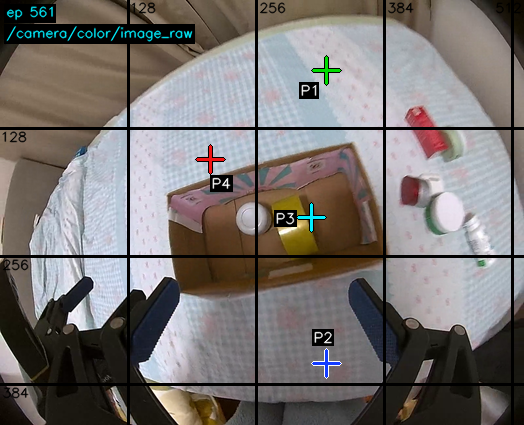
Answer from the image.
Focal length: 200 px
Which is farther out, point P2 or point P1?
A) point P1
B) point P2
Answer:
A)
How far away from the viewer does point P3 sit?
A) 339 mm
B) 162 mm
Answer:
A)
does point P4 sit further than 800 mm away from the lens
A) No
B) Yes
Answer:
A)
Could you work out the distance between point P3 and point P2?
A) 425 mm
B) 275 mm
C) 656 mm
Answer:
B)
